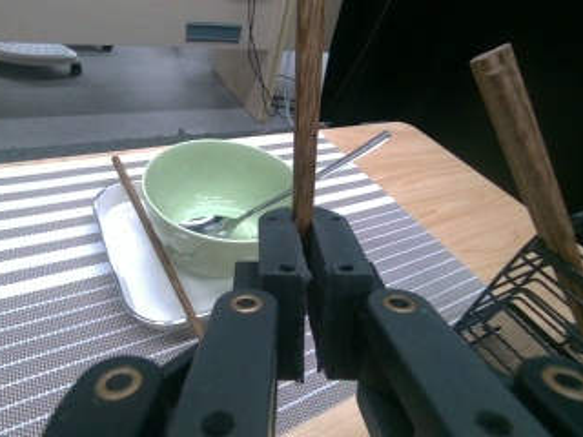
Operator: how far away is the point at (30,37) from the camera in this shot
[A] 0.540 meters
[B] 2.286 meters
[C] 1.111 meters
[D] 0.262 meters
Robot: C
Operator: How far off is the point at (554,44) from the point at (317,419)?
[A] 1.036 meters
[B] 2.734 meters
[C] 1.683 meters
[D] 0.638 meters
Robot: A
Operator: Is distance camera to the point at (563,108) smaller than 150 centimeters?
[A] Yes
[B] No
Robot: A
